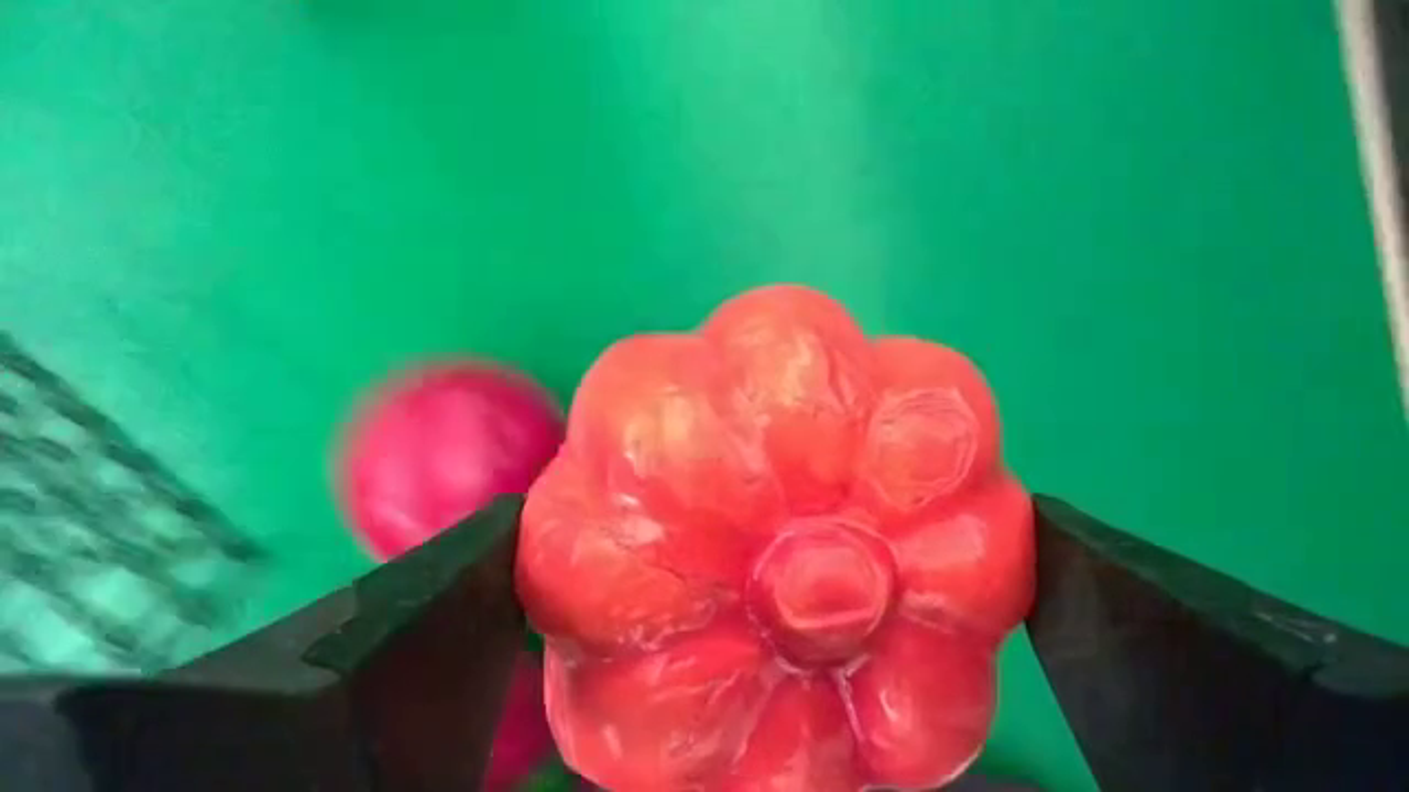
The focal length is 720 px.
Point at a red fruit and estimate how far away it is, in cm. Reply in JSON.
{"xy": [456, 430], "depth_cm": 19.2}
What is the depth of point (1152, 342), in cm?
22.4
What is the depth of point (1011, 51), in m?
0.23
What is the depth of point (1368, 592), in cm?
21.6
